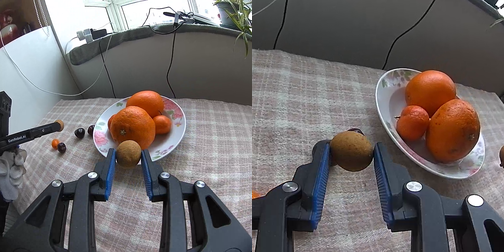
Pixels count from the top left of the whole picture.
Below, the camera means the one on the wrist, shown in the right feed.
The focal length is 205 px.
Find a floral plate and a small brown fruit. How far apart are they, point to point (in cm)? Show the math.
Floral plate: at (386, 104), depth: about 24.1 cm
Small brown fruit: at (352, 151), depth: about 11.4 cm
Offset in the image plane: about 4.6 cm
Depth offset = 24.1 - 11.4 = 12.7 cm
Total distance = sqrt(offset in the image plane^2 + depth offset^2) = sqrt(4.6^2 + 12.7^2) = 13.5 cm
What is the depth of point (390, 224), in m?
0.07
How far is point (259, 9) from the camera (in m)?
0.33
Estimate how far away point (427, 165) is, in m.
0.19
